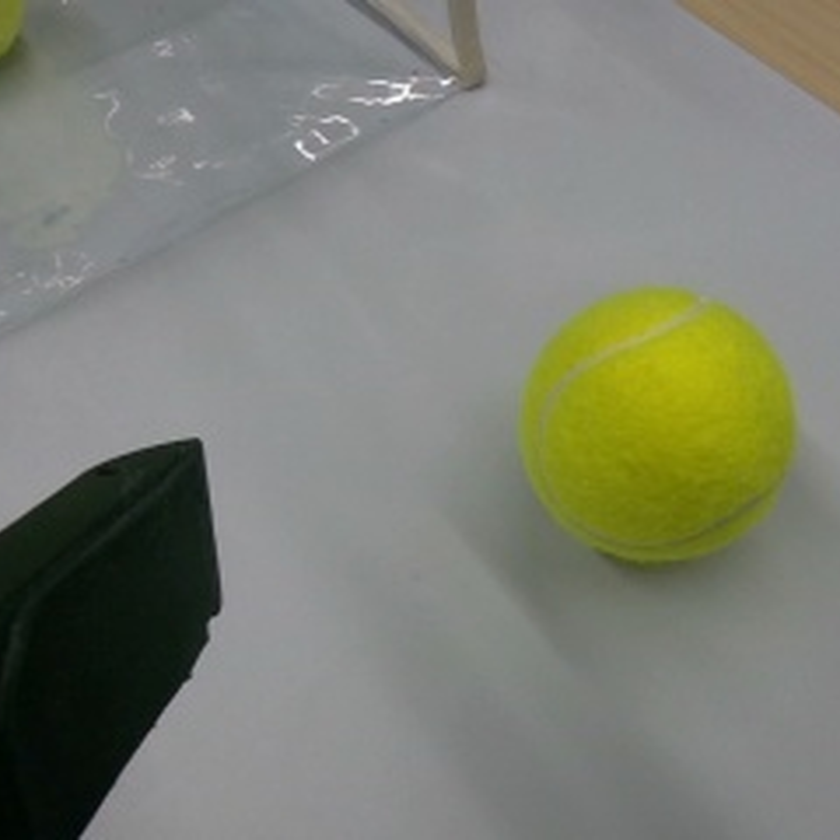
Before I do anything, I need to know how wide the ball seen at (659, 421) is. Answer in inches. Digits only.
Answer:
2.5
Camera-to-ball seen at (659, 421) range, in inches? Digits only.
Answer:
6.2
